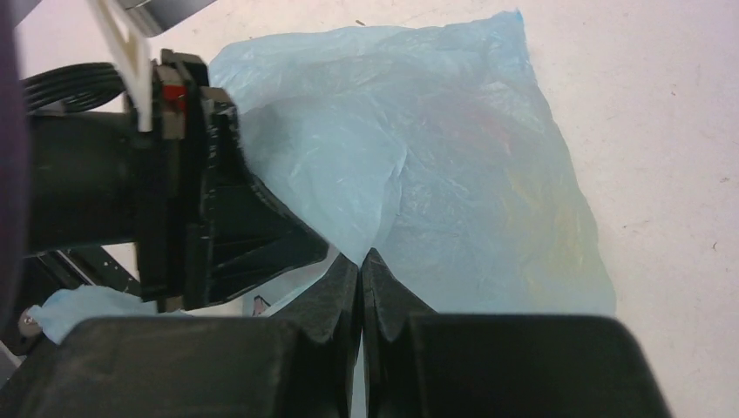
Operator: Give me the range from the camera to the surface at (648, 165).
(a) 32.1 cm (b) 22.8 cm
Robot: (a) 32.1 cm
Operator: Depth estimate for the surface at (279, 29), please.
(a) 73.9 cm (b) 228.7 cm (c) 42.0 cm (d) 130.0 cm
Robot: (c) 42.0 cm
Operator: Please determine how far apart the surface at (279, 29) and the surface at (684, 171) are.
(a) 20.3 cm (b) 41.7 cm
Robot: (b) 41.7 cm
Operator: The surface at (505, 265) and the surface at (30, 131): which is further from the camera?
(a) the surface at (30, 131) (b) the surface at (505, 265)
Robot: (b) the surface at (505, 265)
